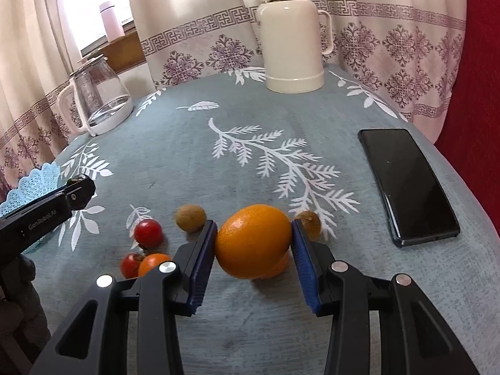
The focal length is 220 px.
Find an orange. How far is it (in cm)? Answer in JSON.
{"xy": [253, 241], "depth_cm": 10.0}
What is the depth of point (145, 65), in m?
0.605
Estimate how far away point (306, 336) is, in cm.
11.2
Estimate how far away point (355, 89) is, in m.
0.359
